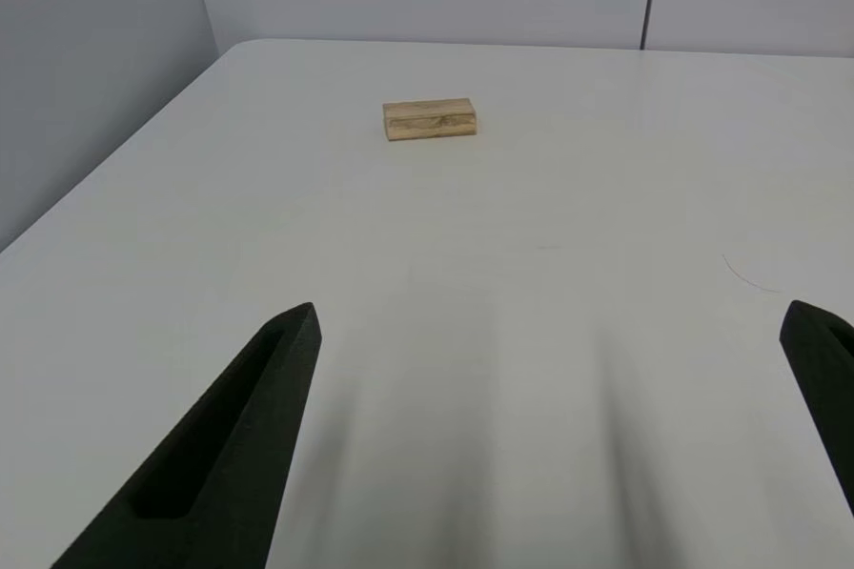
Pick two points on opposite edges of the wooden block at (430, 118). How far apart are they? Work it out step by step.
True span ≈ 6.2 cm
Edges: (383, 122), (475, 116)
Span in the image = √((475 - 383)² + (122 - 116)²) = 92 px
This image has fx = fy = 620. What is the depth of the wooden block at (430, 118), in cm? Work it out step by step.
Depth = focal length · true span / span in the image = 620 · 6.2 / 92 = 41.8 cm
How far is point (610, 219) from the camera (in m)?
0.344
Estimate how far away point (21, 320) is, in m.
0.271
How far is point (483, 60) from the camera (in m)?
0.546
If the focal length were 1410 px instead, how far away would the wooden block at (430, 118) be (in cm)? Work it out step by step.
Depth = focal length · true span / span in the image = 1410 · 6.2 / 92 = 95.0 cm
